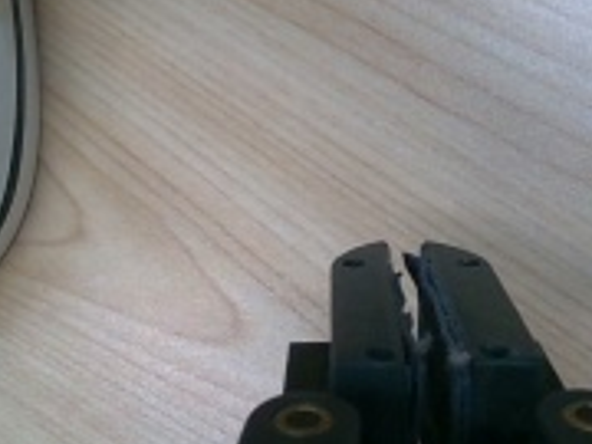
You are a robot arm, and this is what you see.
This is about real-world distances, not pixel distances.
**Based on this photo, what's the distance between the point at (x=27, y=402) and the point at (x=340, y=356)? Answer in a sentence.**
It's about 88 millimeters.

**Need to know if the point at (x=27, y=402) is further from the camera than the point at (x=340, y=356). (Y/N)**
Y

**Give me the range from the camera to the point at (x=258, y=353). Tell me briefly.**
Roughly 134 millimeters.

